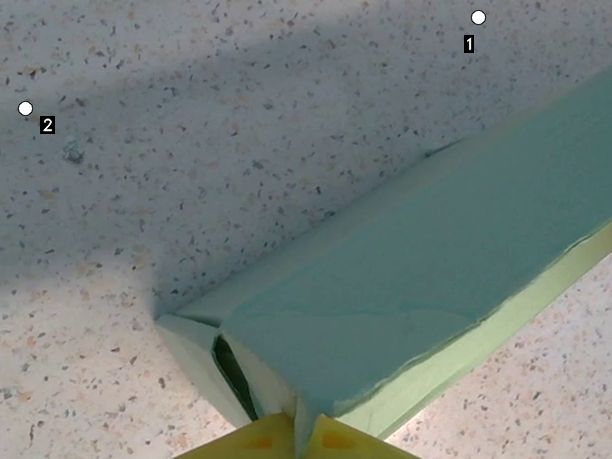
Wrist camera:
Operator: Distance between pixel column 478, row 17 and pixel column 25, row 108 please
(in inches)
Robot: About 8.7 in.
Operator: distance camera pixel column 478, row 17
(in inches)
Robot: About 10.6 in.
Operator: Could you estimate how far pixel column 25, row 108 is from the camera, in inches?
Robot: About 7.3 in.
